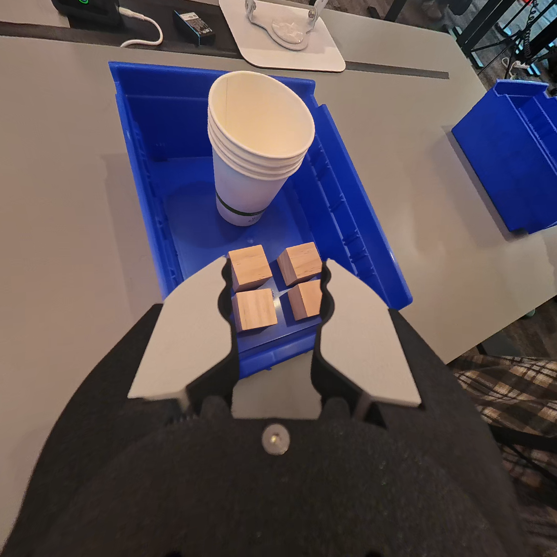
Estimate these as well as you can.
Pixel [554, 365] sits 38.0 cm from the camera.
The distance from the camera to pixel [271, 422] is 5.2 cm.
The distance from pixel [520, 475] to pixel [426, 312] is 20.6 cm.
